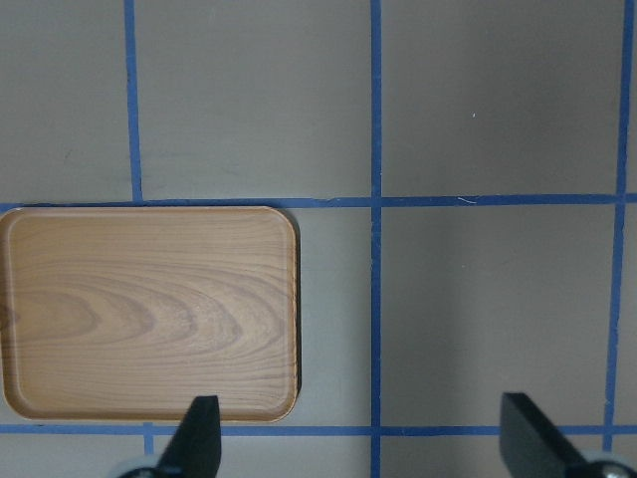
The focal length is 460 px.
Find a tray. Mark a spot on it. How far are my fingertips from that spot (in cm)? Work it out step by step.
Where the fingertips would meet: pixel (357, 406), depth ~ 16.0 cm
Tray: pixel (137, 311), depth ~ 48.2 cm
Ahead = object depth - fingertip depth = 48.2 - 16.0 = 32.2 cm
Right of the fingertips ~ -20.4 cm
Down from the fingertips ~ 1.6 cm
Total distance = sqrt(ahead**2 + right**2 + down**2) = sqrt(32.2**2 + (-20.4)**2 + 1.6**2) = 38.2 cm
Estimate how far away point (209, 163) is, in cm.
46.9
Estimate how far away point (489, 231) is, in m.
0.467
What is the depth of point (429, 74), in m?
0.455
